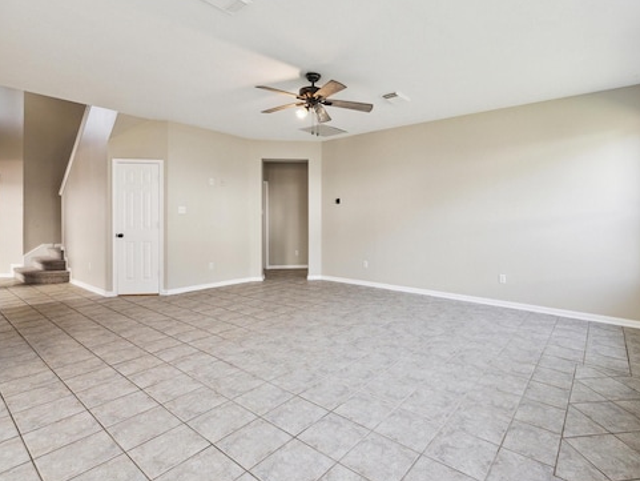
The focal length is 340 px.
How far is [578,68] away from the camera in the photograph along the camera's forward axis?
3.15 m

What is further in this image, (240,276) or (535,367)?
(240,276)

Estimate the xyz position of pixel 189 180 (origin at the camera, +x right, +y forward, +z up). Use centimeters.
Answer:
(-215, 587, 102)

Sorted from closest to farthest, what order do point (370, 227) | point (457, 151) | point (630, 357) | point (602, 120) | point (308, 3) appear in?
point (308, 3), point (630, 357), point (602, 120), point (457, 151), point (370, 227)

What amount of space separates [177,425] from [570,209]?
4.58 meters

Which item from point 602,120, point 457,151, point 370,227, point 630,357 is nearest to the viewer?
point 630,357

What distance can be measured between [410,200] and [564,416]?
152 inches

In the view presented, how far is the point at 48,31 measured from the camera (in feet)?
9.49

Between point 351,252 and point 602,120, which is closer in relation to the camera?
point 602,120

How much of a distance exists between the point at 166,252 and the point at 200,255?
55cm

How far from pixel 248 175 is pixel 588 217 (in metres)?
5.52

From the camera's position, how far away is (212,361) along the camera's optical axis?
303 cm

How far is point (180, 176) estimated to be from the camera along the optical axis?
5.73m

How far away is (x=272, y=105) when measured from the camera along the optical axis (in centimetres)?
469

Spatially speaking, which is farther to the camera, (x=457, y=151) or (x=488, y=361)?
(x=457, y=151)

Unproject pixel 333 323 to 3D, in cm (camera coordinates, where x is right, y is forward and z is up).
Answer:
(18, 405, -97)

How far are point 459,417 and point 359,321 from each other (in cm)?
203

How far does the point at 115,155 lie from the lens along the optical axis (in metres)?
5.60

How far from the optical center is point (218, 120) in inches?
214

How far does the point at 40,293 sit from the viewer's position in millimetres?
6015

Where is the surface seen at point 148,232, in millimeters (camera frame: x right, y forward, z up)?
(-2702, 5679, 141)

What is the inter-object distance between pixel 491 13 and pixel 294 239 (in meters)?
6.45

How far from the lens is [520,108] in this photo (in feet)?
14.0
